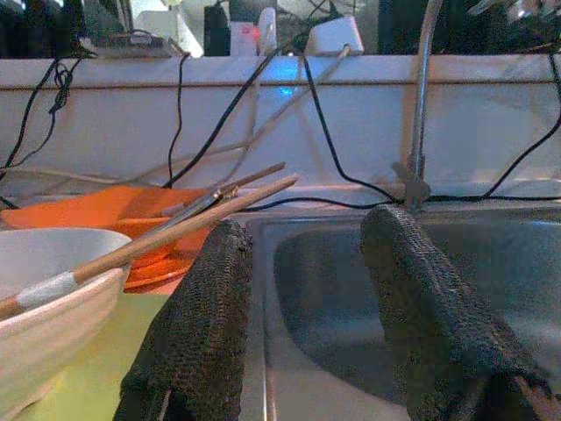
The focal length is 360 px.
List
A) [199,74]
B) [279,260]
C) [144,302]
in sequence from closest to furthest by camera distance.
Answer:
[144,302]
[279,260]
[199,74]

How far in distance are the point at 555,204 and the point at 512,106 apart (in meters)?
0.173

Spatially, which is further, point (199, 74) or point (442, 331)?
point (199, 74)

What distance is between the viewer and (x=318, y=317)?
487 mm

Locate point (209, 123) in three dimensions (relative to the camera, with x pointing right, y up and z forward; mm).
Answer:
(-108, 130, 519)

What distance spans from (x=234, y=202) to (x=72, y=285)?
8.5 centimetres

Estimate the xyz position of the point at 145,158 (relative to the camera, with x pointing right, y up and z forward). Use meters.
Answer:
(-0.206, 0.080, 0.527)

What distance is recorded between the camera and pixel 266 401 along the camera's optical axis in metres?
0.175

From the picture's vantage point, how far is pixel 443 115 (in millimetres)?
553

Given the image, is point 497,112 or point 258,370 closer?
point 258,370

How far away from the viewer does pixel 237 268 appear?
81 mm

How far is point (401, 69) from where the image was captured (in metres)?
0.518

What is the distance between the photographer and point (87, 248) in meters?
0.225

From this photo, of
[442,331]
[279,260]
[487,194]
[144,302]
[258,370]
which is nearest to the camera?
[442,331]

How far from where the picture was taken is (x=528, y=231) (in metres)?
0.500

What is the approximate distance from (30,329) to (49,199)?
0.482 meters

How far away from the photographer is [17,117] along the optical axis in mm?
510

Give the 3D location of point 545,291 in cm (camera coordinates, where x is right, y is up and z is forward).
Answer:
(37.7, -11.4, 50.0)

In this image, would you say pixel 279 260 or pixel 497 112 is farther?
pixel 497 112

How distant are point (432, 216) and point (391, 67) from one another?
8.99 inches

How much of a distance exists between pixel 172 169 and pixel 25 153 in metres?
0.219

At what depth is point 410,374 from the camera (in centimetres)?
6.9

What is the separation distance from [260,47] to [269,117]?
108 mm
